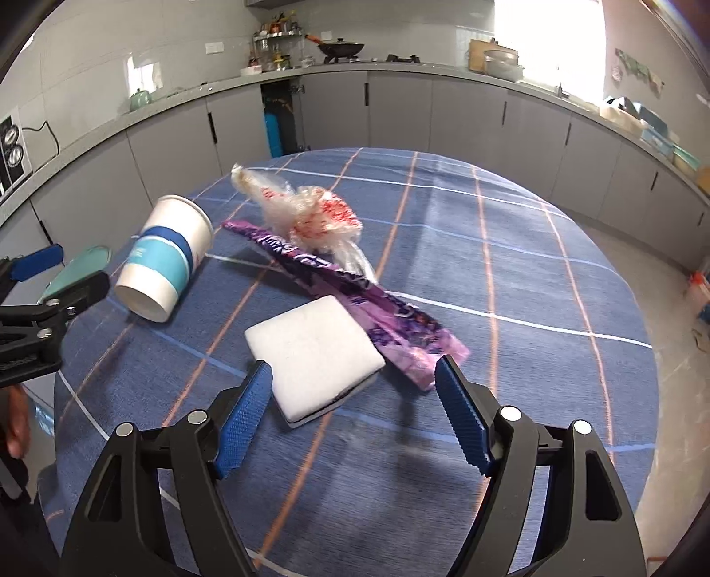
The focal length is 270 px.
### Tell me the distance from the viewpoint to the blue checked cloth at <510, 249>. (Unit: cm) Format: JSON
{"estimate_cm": 22.8}

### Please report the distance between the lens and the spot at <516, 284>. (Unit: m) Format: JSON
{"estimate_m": 0.196}

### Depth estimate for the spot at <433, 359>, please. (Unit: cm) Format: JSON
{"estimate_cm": 14.2}

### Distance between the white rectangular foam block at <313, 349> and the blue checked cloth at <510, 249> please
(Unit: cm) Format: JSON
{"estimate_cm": 20.6}

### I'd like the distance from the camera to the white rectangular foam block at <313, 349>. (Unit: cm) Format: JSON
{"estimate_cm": 13.6}

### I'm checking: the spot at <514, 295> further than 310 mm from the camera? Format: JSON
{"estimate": false}

